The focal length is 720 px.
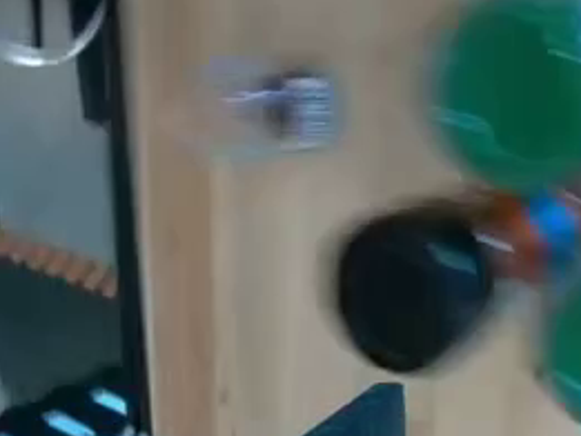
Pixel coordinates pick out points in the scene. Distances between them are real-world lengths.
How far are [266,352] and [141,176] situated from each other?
4.37 inches

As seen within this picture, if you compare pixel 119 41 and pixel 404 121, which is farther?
pixel 119 41

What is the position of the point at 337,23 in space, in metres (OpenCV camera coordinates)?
(0.020, -0.078, 0.301)

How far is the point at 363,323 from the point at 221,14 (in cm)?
19.6

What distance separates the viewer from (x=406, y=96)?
287 mm

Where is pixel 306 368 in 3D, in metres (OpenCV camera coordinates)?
(0.008, 0.074, 0.359)

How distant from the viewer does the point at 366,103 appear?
300mm

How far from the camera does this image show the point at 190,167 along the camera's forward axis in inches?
14.78

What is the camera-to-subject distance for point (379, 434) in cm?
8.4

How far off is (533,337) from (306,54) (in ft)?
0.494

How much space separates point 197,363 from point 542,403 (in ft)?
0.651

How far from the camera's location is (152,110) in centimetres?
38.4

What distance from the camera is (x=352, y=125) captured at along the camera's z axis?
307 mm

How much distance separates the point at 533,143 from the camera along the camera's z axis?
154 mm

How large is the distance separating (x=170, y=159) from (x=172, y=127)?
1.6cm

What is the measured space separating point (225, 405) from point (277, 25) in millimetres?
201

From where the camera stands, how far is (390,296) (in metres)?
0.185

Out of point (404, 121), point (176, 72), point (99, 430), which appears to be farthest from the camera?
point (99, 430)

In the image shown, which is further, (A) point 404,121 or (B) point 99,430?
(B) point 99,430

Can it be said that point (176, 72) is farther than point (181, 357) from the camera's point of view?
No

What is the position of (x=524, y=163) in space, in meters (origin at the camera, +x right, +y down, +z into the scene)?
(0.052, -0.013, 0.157)

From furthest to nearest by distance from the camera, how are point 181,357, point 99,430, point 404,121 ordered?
1. point 99,430
2. point 181,357
3. point 404,121

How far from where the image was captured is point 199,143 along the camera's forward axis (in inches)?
14.50
